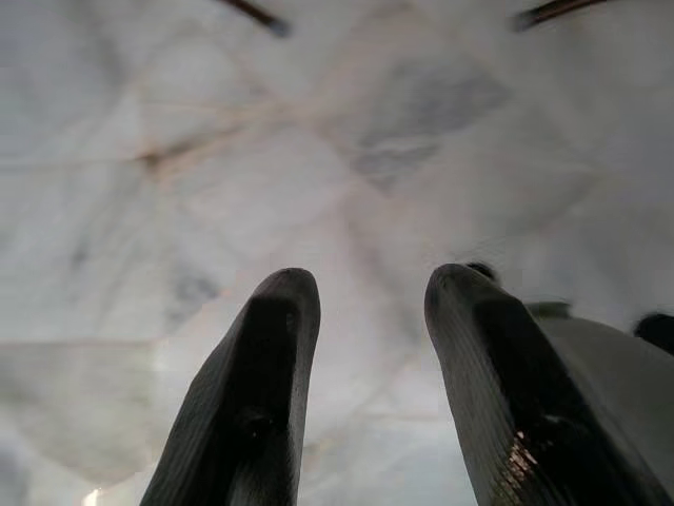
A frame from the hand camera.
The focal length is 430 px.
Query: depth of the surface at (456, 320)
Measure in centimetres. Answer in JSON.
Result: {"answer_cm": 7.9}
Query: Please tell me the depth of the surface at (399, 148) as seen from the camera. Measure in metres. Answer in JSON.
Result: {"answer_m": 0.701}
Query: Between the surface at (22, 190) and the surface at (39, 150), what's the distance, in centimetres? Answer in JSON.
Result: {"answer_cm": 8.3}
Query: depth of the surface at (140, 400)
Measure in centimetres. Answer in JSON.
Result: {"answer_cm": 76.7}
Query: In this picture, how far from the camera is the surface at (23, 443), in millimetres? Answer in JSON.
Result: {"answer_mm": 809}
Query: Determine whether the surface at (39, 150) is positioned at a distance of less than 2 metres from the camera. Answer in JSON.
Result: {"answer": true}
